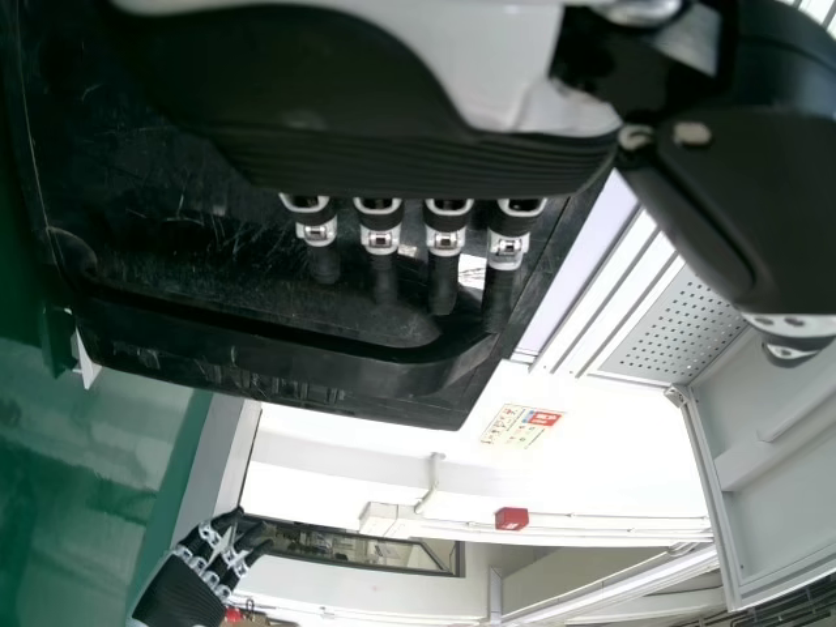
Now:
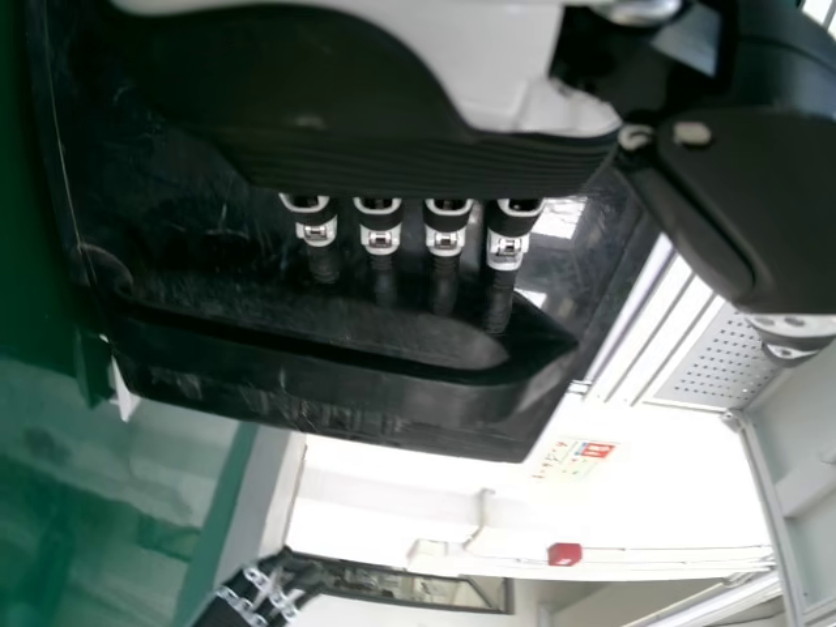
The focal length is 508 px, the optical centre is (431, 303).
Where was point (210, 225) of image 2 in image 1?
[170, 213]
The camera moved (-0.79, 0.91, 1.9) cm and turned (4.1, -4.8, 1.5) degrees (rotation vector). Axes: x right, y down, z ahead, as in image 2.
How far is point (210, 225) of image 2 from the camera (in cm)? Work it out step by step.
In image 1: (170, 213)
Lens distortion: too large to triangulate
Depth by eye ~ 17.5 cm
